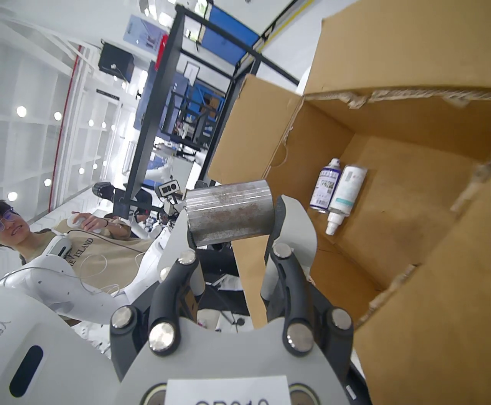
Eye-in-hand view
Prompt: Guess the length of the rusty metal cylinder at pixel 226,209. Answer in inches.
Response: 2

Prompt: The white bottle at pixel 348,189 and the open cardboard box at pixel 402,165: which of them is farther from the lens?
Response: white bottle

Prompt: Depth to the rusty metal cylinder at pixel 226,209, please. Answer in inches.
Response: 4

Prompt: Across, is the rusty metal cylinder at pixel 226,209 bigger than 2 inches? (Y/N)
Response: N

Prompt: What distance is there between the white bottle at pixel 348,189 and the purple-labelled bottle at pixel 325,185, in inches?
Response: 2

